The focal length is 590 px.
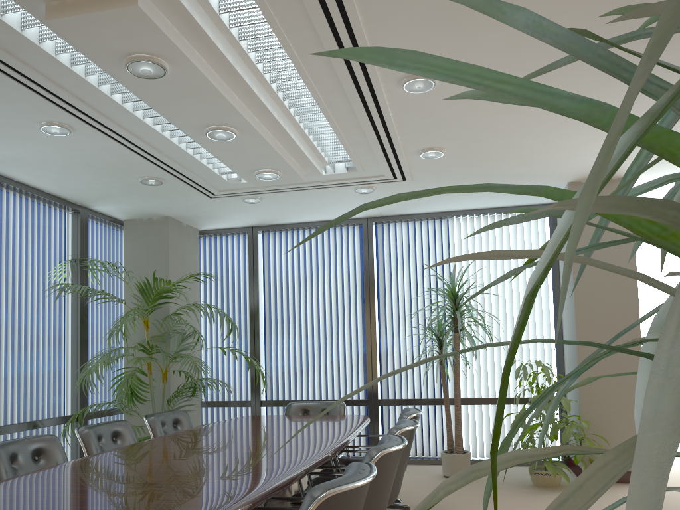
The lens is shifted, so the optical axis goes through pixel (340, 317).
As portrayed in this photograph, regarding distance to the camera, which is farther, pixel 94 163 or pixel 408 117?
pixel 94 163

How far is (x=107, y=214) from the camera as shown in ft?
22.3

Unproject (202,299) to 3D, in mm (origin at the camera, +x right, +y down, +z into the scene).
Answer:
(-1849, -235, 7860)

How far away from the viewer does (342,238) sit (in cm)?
754

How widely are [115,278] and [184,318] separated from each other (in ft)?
3.14

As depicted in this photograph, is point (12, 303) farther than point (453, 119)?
Yes

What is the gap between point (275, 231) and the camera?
768 cm

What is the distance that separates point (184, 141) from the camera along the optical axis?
4.67m

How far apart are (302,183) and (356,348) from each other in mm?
2379

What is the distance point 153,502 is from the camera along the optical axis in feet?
7.73

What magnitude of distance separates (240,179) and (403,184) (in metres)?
1.63

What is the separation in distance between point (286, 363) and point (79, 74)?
4.62m

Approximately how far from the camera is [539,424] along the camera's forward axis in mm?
5720

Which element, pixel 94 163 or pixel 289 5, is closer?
pixel 289 5

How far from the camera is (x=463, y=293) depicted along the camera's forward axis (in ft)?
20.1

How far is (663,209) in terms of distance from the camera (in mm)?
256

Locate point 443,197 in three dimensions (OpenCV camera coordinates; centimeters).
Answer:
(115, -133, 648)

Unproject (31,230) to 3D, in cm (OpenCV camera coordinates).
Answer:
(-309, -87, 586)

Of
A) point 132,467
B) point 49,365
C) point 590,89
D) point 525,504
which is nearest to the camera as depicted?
point 132,467

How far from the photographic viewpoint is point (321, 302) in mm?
7494

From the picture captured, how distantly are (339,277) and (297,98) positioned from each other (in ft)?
12.0

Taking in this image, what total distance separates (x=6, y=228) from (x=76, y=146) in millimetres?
1480

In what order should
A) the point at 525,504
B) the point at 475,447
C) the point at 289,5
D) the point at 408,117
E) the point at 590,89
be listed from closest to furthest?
the point at 289,5
the point at 590,89
the point at 408,117
the point at 525,504
the point at 475,447
